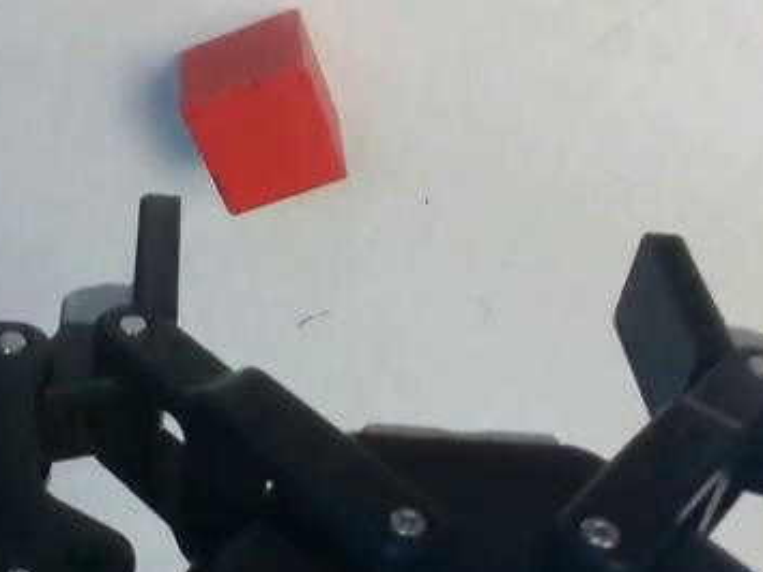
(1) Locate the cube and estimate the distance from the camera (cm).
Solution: <263, 112>, 47.4 centimetres
